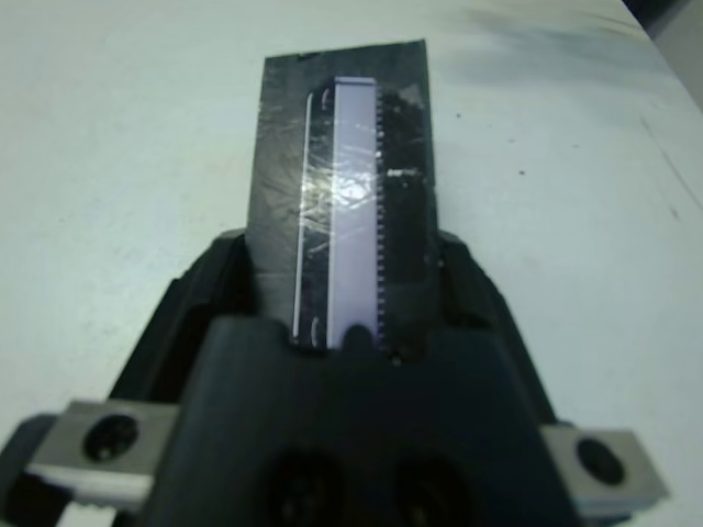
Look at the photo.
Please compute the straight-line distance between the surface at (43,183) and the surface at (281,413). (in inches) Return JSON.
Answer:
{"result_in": 5.2}
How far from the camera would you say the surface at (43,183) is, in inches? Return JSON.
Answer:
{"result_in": 4.5}
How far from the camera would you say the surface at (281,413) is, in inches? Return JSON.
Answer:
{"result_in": 1.8}
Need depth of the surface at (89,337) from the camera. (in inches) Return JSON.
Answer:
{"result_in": 3.7}
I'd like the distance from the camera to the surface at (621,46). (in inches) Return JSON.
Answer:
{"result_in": 8.8}
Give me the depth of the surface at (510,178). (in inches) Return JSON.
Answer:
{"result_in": 5.7}
